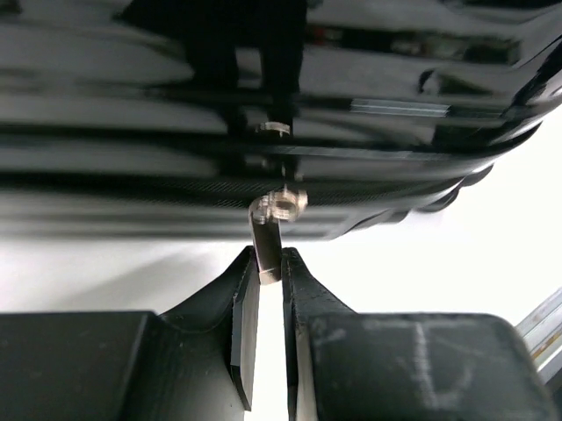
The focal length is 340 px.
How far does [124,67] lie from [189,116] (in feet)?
0.06

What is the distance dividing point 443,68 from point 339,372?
7.7 centimetres

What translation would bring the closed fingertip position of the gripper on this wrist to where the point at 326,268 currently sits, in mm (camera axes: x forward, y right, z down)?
(77, 34, 19)

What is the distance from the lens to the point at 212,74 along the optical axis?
0.249 ft

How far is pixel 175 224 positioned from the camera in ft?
0.55

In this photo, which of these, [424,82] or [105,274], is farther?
[105,274]

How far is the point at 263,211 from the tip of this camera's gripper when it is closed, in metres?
0.03

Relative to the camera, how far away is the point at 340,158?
108 millimetres

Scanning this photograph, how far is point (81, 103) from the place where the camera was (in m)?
0.08

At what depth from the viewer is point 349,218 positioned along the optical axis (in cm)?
17.0

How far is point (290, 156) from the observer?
0.345 ft

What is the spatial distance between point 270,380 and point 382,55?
7.02 inches

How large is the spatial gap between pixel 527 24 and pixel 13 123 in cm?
12.1

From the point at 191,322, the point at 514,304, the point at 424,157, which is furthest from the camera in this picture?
the point at 514,304

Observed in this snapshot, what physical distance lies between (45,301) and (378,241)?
206mm

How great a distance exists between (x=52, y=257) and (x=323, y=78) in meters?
0.19

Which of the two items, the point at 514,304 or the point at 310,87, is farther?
the point at 514,304

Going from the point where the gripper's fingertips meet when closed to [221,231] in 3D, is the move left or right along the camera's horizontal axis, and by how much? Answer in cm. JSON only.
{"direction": "left", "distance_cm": 2.8}

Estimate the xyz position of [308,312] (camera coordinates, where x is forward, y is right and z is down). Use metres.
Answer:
(0.077, 0.006, 0.022)

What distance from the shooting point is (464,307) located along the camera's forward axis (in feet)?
0.78

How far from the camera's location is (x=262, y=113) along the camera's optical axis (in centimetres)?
8.9

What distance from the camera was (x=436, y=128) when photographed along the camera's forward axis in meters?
0.10

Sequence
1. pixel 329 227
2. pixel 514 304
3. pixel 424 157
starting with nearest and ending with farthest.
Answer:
pixel 424 157
pixel 329 227
pixel 514 304

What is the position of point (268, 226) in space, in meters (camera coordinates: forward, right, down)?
(0.130, -0.006, 0.004)

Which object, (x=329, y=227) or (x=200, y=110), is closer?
(x=200, y=110)

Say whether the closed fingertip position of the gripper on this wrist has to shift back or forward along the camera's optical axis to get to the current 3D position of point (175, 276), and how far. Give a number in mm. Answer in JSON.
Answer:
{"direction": "forward", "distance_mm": 55}

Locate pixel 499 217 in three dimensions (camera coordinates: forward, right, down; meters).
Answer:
(0.273, 0.173, 0.001)
